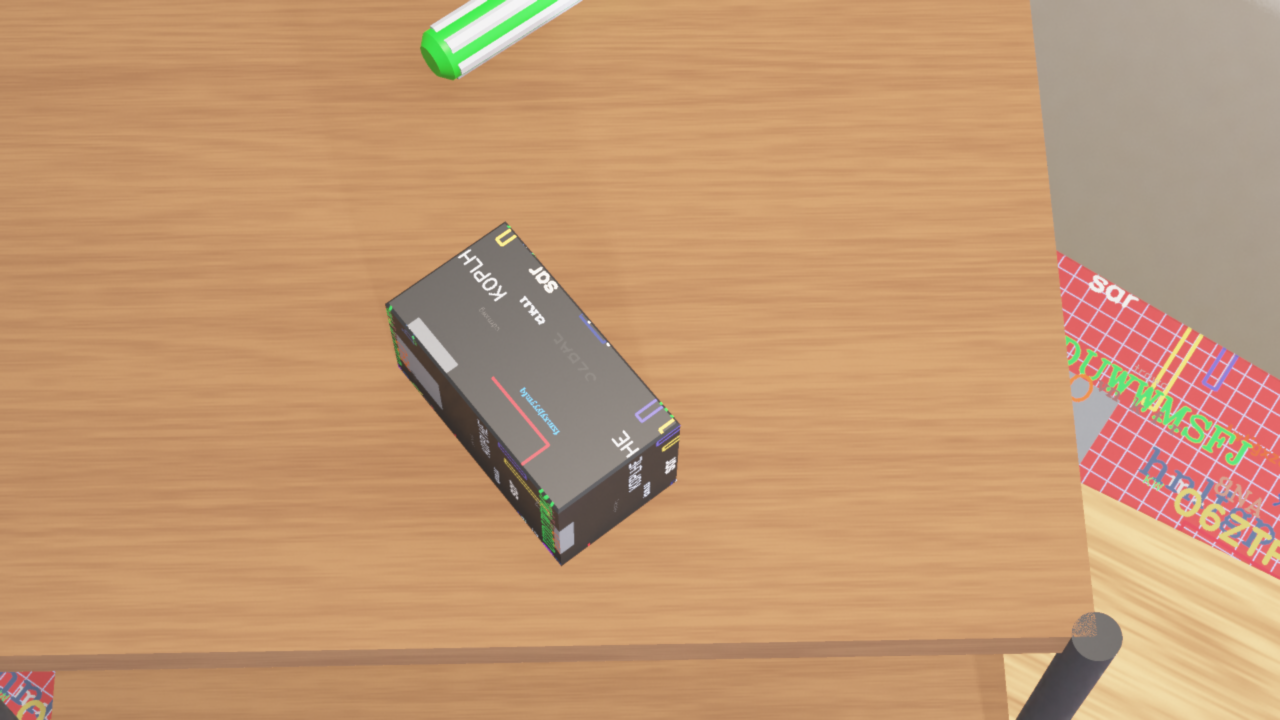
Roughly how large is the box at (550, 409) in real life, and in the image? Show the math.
Physical size ≈ 8.5 cm
Opposite edges: (436, 269), (633, 511)
Size in pixels = √((633 - 436)² + (511 - 269)²) = 312 px
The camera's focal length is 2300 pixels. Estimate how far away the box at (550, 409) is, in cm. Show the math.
Distance = focal length · physical size / size in pixels = 2300 · 8.5 / 312 = 62.7 cm
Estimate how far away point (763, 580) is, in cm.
62.8
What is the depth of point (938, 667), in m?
0.766
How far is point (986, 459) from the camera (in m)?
0.643
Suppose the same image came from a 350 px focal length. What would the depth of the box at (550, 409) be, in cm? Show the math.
Distance = focal length · physical size / size in pixels = 350 · 8.5 / 312 = 9.5 cm
